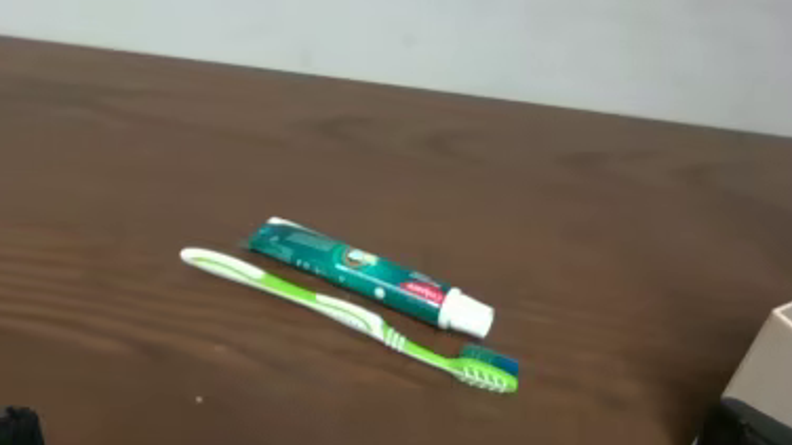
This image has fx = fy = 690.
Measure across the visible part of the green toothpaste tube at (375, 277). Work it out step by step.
True size ≈ 14.1 cm
Opposite edges: (259, 229), (490, 325)
Apparent size = √((490 - 259)² + (325 - 229)²) = 250 px
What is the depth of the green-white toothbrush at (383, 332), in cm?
35.5
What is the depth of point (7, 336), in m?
0.317
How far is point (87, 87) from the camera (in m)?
0.544
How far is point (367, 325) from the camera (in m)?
0.340
